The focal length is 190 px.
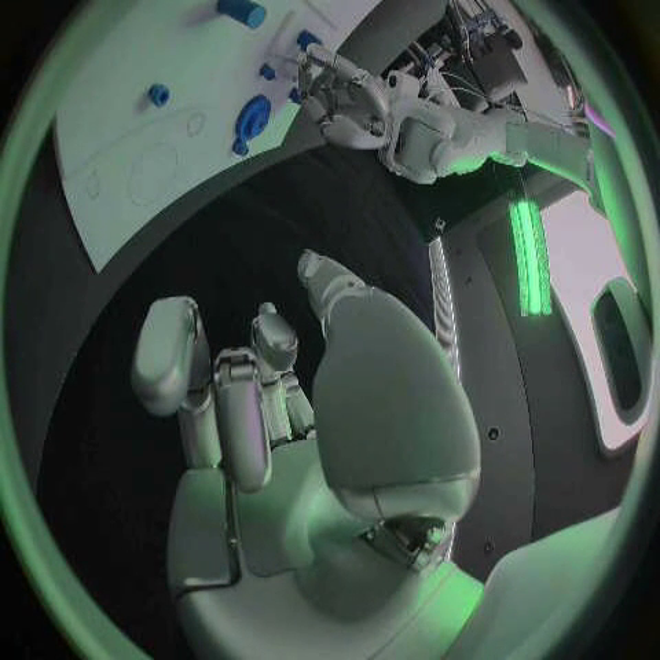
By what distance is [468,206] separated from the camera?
2.123 m

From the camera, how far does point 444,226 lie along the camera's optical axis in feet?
8.215

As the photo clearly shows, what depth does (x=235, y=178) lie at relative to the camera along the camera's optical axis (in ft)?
0.981

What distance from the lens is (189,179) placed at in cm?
17.2

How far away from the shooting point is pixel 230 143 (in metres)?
0.195

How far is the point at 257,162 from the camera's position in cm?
32.9

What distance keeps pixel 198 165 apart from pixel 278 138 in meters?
0.205

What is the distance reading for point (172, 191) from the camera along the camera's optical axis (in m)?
0.159

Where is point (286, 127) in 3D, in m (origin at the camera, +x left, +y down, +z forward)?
(0.076, -0.328, 0.287)

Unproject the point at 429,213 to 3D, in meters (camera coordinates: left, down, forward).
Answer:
(-1.684, -1.489, 2.480)

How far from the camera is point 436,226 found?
255.6cm

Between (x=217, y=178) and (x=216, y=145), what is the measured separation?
0.323 ft

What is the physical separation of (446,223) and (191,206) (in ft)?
11.076

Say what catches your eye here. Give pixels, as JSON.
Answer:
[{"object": "board", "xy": [124, 153]}]
